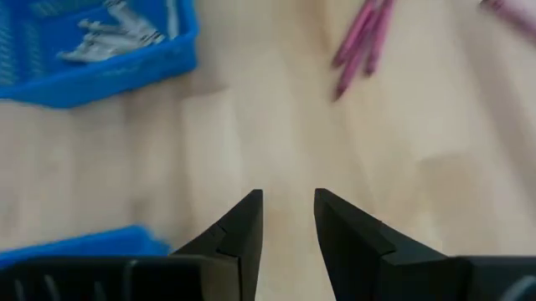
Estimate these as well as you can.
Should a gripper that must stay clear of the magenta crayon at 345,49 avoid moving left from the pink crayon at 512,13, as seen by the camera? yes
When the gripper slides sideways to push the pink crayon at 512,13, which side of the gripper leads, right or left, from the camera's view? right
